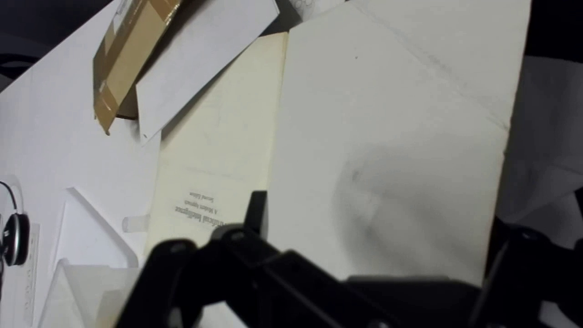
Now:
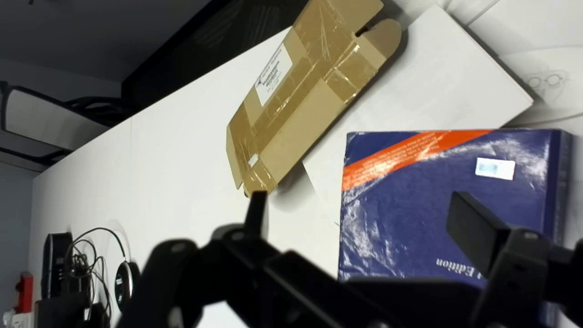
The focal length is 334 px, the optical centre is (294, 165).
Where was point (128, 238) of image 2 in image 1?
[22, 190]
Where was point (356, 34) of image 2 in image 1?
out of view
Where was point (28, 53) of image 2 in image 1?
out of view
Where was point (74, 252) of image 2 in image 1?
out of view
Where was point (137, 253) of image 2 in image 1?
[27, 204]
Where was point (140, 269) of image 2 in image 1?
[28, 220]
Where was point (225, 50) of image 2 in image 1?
hidden
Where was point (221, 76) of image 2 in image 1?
[103, 16]
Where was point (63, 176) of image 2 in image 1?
out of view
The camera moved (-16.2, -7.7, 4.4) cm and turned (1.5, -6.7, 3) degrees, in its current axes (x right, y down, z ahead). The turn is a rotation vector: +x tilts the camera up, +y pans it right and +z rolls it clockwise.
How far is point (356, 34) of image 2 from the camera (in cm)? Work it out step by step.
In image 1: out of view, so can't triangulate
Estimated depth ~ 33.9 cm
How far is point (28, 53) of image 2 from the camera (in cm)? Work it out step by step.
In image 1: out of view, so can't triangulate
Estimated depth ~ 267.4 cm
